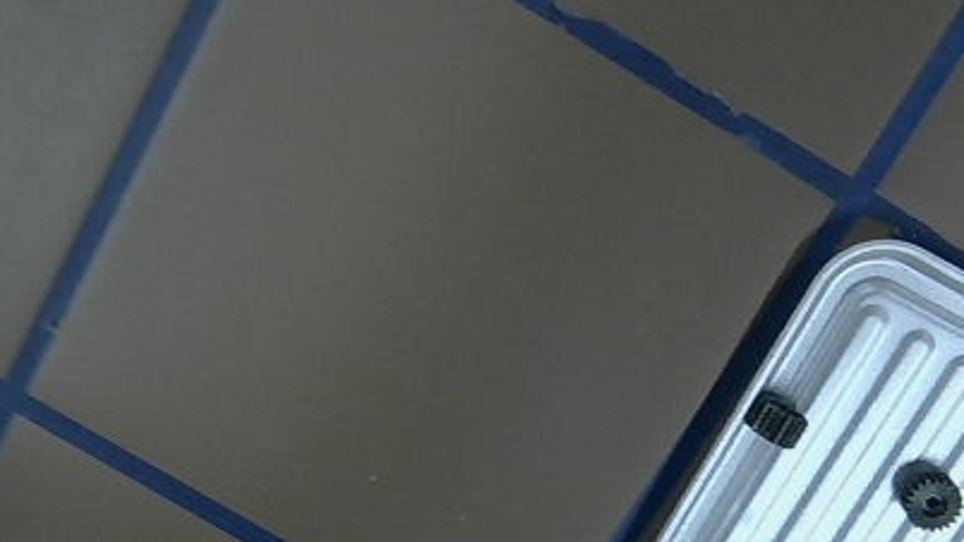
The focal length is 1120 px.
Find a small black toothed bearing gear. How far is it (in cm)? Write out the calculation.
Location: (926, 492)
Endpoints: (911, 464), (946, 527)
Size in pixels = sqrt((946 - 911)^2 + (527 - 464)^2) = 72 px
Actual size ≈ 2.7 cm
Distance from the camera = focal length * actual size / size in pixels = 1120 * 2.7 / 72 = 42.0 cm
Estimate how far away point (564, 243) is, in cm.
41.8
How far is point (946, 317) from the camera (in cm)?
41.2
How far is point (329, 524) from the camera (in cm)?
45.4
